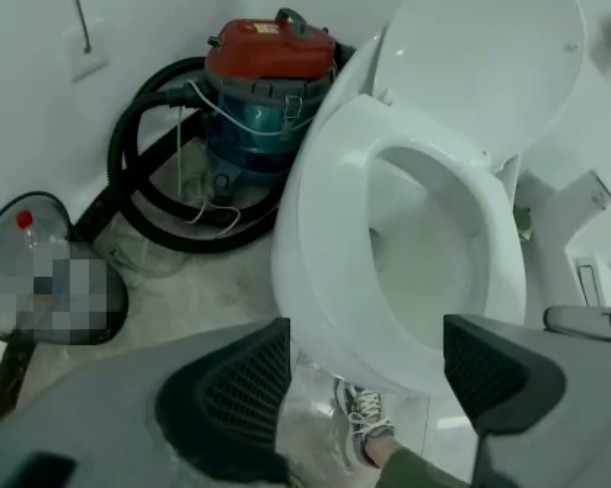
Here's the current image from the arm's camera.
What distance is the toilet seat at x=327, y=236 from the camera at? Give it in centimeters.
About 20.3 centimeters.
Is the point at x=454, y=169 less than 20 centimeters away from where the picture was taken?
No.
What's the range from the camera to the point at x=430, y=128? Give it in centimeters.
About 30.8 centimeters.
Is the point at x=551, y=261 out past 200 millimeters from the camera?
Yes.
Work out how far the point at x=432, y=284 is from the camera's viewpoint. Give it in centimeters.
About 35.4 centimeters.
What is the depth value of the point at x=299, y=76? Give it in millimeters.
About 410 millimeters.
